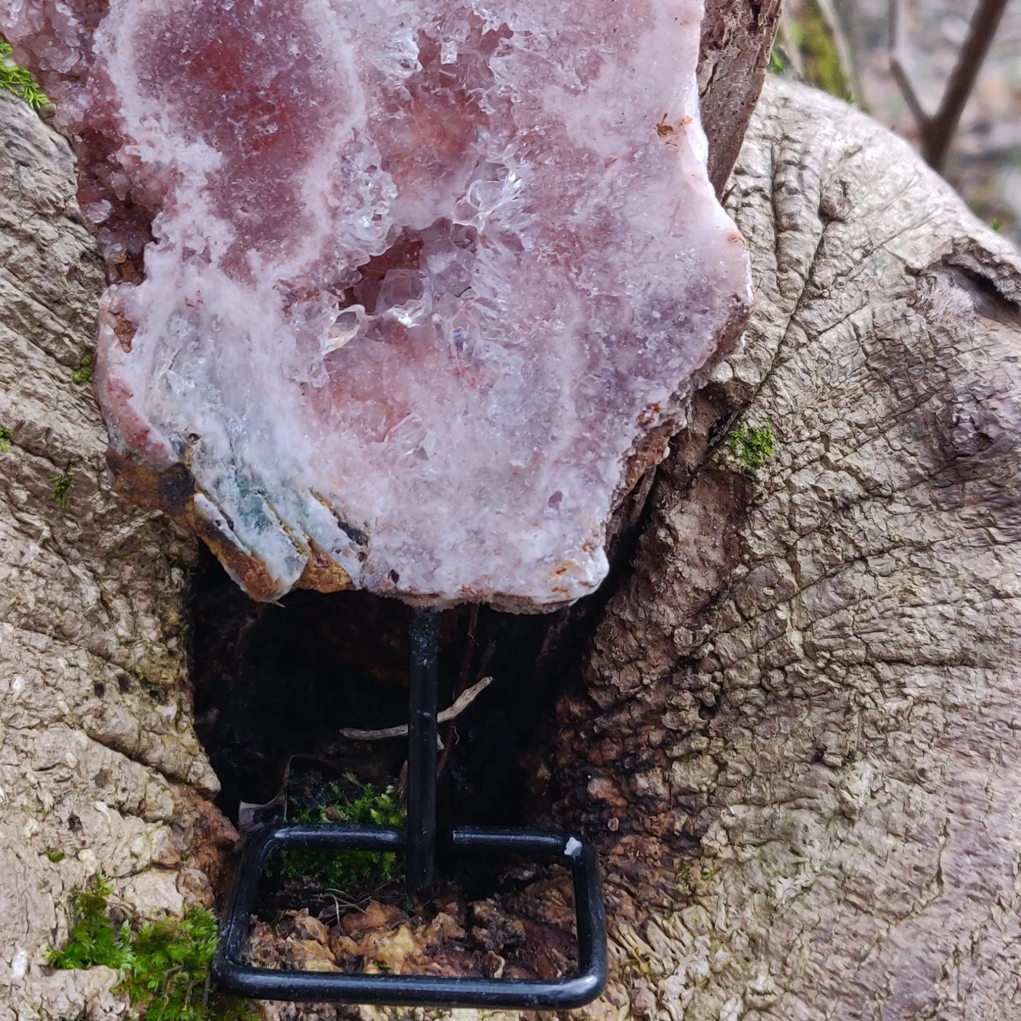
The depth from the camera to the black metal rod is 0.241 meters.
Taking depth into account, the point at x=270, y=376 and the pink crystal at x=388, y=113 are 0.038 meters apart.
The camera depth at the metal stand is 0.249 meters.
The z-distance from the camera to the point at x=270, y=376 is 0.221 meters.
